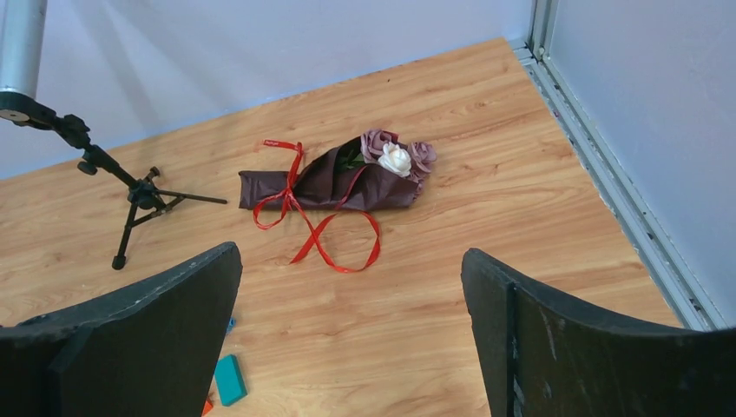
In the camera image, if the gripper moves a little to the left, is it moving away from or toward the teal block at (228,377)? toward
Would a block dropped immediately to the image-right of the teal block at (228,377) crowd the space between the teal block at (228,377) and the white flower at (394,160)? yes
